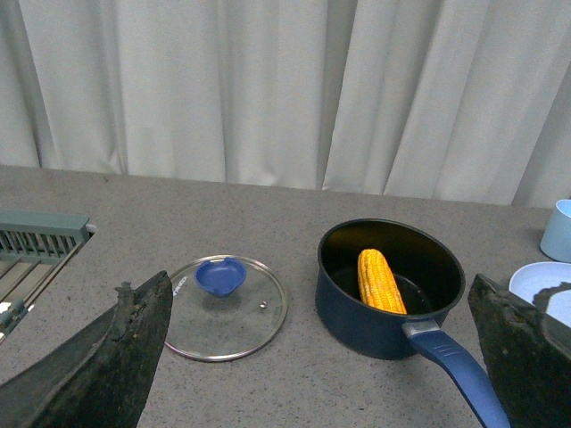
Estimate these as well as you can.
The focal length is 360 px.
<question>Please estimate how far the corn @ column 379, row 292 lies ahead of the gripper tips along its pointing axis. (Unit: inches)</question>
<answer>Around 9.3 inches.</answer>
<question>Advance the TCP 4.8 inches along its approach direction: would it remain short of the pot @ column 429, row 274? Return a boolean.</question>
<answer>True</answer>
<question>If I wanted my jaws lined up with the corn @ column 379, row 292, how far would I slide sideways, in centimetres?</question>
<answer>Right 10.0 centimetres.</answer>
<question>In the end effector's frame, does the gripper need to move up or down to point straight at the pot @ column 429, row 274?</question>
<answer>Down.</answer>
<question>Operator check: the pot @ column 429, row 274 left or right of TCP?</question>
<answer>Right.</answer>
